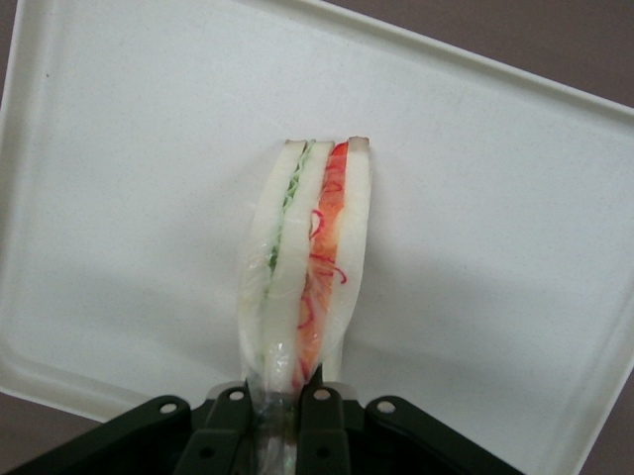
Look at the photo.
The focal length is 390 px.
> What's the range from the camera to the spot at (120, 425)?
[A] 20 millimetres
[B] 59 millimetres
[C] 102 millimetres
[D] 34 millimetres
[C] 102 millimetres
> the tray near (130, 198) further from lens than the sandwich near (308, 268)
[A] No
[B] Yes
[B] Yes
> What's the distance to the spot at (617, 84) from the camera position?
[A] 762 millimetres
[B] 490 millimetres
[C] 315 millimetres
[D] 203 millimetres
[D] 203 millimetres
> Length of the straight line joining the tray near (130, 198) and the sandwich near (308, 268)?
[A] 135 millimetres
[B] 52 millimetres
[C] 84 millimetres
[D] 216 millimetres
[A] 135 millimetres
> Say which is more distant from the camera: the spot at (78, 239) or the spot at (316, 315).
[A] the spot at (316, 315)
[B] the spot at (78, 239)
[B] the spot at (78, 239)
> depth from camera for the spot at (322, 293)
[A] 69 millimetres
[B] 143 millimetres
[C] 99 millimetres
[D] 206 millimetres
[B] 143 millimetres
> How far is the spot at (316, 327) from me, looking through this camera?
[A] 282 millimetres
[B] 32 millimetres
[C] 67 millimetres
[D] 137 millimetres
[D] 137 millimetres
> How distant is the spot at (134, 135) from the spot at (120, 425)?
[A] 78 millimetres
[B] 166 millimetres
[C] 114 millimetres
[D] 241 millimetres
[B] 166 millimetres
